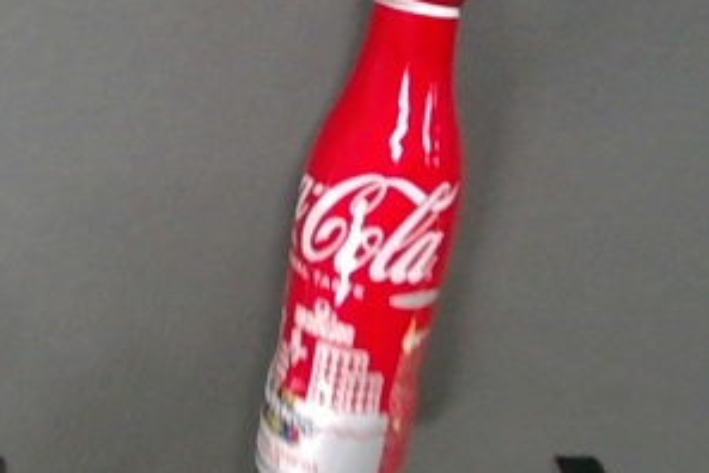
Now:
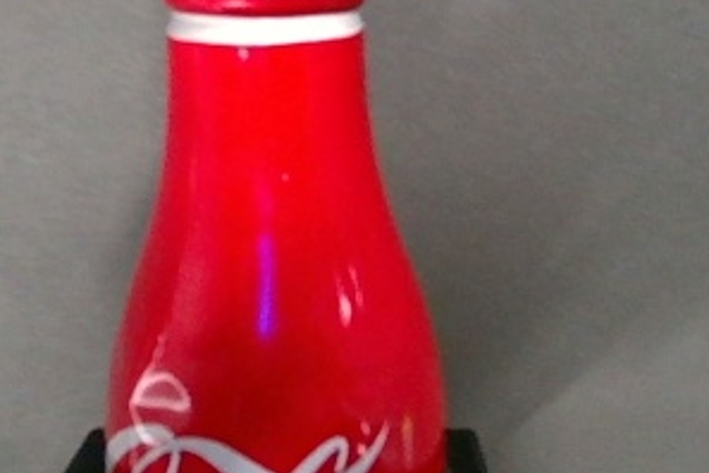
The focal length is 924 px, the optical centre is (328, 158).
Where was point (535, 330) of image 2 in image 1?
[464, 182]
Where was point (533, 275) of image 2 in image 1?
[467, 153]
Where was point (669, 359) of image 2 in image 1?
[530, 211]
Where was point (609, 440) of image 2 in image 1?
[493, 250]
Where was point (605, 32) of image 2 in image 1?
[522, 35]
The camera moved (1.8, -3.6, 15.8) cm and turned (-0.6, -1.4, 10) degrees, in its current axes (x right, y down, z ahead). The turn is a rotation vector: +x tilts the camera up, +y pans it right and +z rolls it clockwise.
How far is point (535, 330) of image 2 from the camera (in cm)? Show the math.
Match in image 1: (464, 182)
Lens distortion: small
Corrected for the turn = (464, 182) rotated by (0.6, 1.4, -10) degrees = (488, 146)
Shift in y = 146 - 330 = -184 px
Pixels from centre = 146 - 158 = -12 px
Depth = (focal length * move down - pixels from centre * move ahead) / shift = (924 * (-3.6) - (-12) * 15.8) / (-184) = (-3326.4 - (-189.6)) / (-184) = -3136.8 / (-184) = 17.0 cm
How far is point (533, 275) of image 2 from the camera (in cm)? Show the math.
Match in image 1: (467, 153)
Lens distortion: small
Corrected for the turn = (467, 153) rotated by (0.6, 1.4, -10) degrees = (486, 117)
Shift in y = 117 - 275 = -158 px
Pixels from centre = 117 - 158 = -41 px
Depth = (focal length * move down - pixels from centre * move ahead) / shift = (924 * (-3.6) - (-41) * 15.8) / (-158) = (-3326.4 - (-647.8)) / (-158) = -2678.6 / (-158) = 17.0 cm
